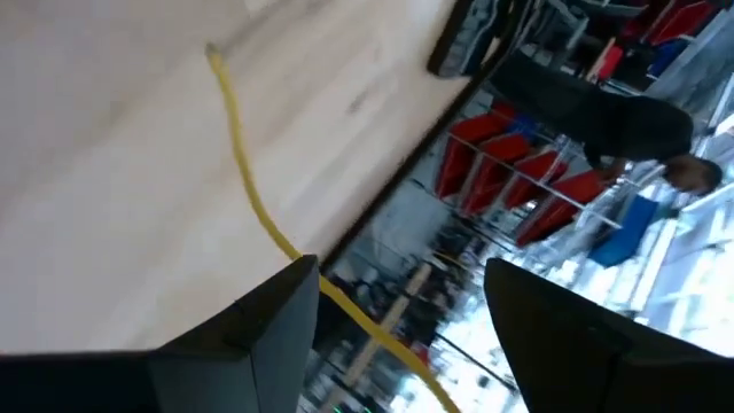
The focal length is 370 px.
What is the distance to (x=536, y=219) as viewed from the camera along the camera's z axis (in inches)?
127.21

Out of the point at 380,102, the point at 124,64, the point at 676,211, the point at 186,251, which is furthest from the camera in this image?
the point at 676,211

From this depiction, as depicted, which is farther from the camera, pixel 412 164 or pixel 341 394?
pixel 341 394

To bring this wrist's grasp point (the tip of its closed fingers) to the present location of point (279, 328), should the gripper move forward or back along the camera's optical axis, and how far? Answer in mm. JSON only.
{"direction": "back", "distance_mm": 40}

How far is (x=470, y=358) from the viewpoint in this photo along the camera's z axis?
138.31 inches

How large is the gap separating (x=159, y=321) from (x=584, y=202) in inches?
123.58

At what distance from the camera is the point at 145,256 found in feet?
0.727

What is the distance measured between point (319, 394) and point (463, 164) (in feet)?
7.422

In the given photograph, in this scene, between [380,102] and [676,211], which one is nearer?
[380,102]

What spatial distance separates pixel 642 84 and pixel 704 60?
0.530m

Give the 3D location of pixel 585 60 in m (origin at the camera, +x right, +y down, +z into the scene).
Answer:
(2.059, -1.410, 3.511)

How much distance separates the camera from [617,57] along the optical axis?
11.854 ft

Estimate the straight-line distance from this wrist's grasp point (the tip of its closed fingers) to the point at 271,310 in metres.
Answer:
0.049

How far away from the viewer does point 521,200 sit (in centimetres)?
320.1

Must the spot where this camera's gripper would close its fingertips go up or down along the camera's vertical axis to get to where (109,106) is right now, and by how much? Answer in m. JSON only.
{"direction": "up", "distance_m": 0.061}

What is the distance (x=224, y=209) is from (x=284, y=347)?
207mm

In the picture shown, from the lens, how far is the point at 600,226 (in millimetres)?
3027

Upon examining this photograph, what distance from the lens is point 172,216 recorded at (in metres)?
0.221

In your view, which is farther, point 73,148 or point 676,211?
point 676,211

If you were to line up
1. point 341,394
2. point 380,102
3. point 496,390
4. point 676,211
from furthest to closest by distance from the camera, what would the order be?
point 676,211 → point 496,390 → point 341,394 → point 380,102

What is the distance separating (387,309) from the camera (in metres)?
2.521

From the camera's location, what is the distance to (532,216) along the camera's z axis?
3255 millimetres

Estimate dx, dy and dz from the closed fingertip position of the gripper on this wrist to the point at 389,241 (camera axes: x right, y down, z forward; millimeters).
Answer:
(218, 355, 4107)

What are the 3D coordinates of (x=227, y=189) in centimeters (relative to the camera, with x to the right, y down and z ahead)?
(-9.6, -1.3, 25.1)

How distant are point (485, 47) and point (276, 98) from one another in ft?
1.373

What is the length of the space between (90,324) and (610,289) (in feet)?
13.755

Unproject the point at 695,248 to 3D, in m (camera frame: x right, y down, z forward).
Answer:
(3.089, 0.378, 3.488)
